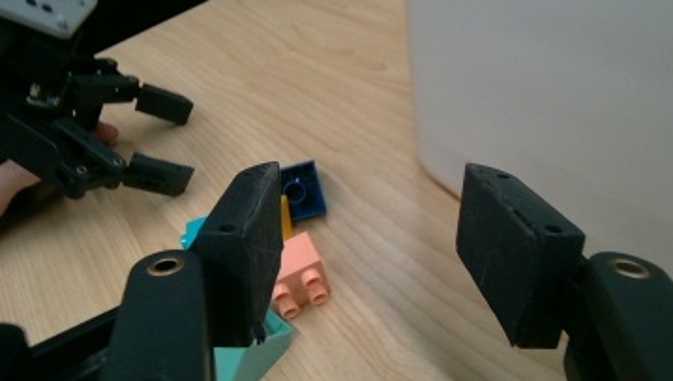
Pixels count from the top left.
1. In this picture, how far from the camera is pixel <231, 269>?
75mm
2. Find the distance between pixel <542, 370> and the camera.
174mm
3. Camera distance of pixel <518, 306>?
78mm
4. Looking at this photo, would you say pixel <580, 179> is nearer to the camera than pixel <493, 355>?
yep
